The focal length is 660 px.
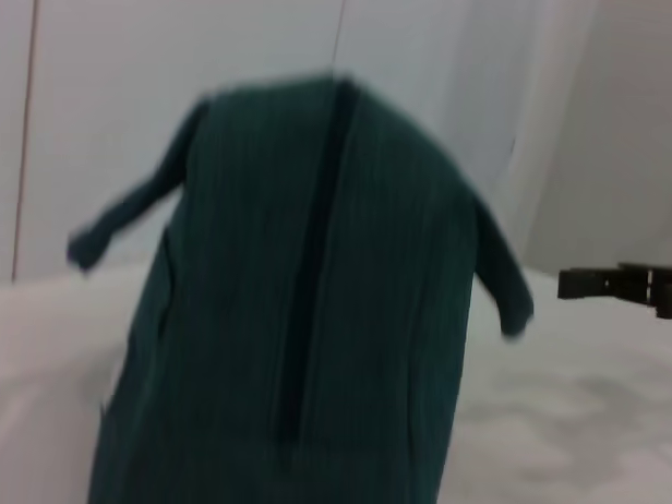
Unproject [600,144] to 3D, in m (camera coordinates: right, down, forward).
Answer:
(0.564, -0.230, 1.442)

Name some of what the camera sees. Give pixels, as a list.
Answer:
- blue bag (299, 321)

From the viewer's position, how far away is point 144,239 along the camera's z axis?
597 mm

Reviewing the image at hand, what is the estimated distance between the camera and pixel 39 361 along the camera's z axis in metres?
0.39

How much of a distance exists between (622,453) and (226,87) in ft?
1.44

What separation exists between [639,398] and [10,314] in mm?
475

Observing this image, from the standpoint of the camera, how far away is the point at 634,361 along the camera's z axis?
0.63m

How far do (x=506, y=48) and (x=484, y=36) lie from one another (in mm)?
96

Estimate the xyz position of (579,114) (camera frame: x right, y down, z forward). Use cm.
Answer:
(52.5, -29.8, 145.5)

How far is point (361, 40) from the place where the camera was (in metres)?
0.76

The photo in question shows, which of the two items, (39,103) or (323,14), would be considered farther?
(323,14)

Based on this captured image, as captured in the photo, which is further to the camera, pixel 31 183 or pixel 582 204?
pixel 582 204

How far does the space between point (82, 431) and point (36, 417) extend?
0.03 m

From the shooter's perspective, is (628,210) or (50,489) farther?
(628,210)

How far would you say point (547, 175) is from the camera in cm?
149.1

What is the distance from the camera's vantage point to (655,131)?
1.39m

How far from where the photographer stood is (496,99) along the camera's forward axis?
114.1 centimetres

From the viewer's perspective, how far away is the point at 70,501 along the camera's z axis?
0.951 ft
